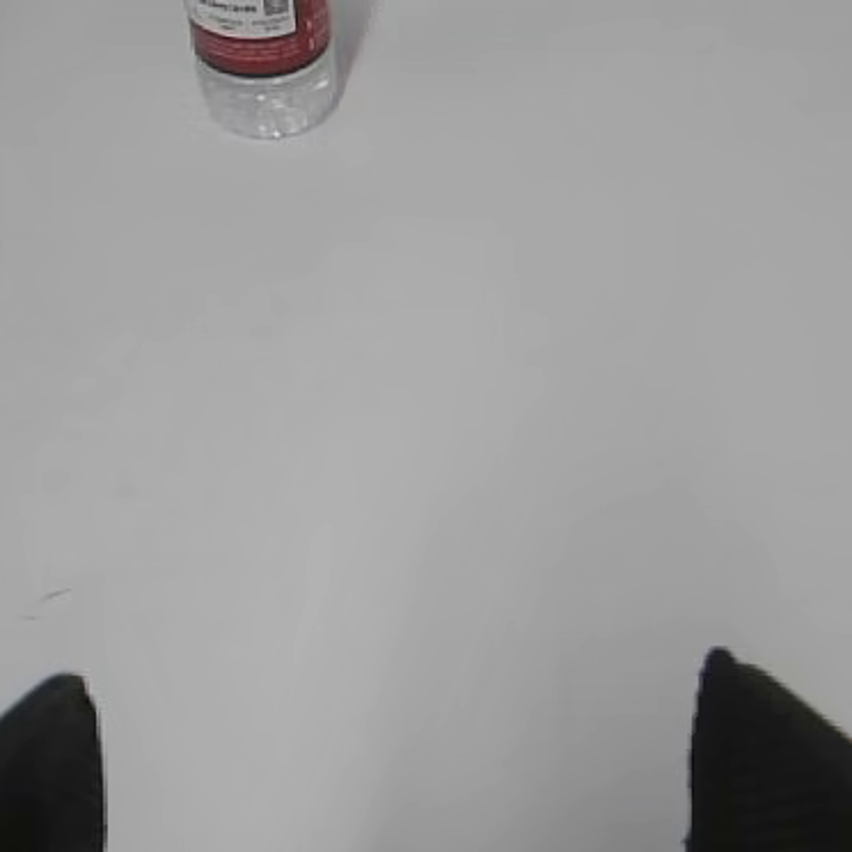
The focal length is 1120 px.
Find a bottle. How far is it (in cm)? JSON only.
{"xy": [266, 56], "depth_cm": 48.9}
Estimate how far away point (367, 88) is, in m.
0.544
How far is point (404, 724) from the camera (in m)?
0.358
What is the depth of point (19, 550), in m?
0.397
